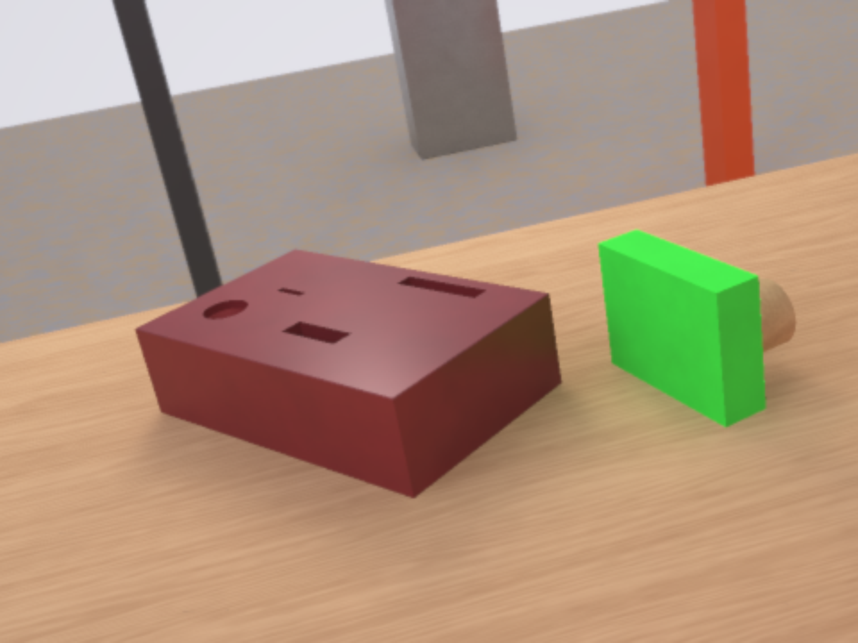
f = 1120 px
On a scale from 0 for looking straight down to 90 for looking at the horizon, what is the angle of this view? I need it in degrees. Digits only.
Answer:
66
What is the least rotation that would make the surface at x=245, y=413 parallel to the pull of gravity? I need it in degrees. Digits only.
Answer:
0
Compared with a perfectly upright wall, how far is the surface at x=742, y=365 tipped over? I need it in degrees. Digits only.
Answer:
0
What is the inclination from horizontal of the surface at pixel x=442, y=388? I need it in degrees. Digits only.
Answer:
90
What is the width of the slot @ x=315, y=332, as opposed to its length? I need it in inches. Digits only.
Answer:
0.5
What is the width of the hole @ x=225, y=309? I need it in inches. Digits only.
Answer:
1.0
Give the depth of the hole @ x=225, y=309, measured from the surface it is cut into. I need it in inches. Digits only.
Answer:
0.2
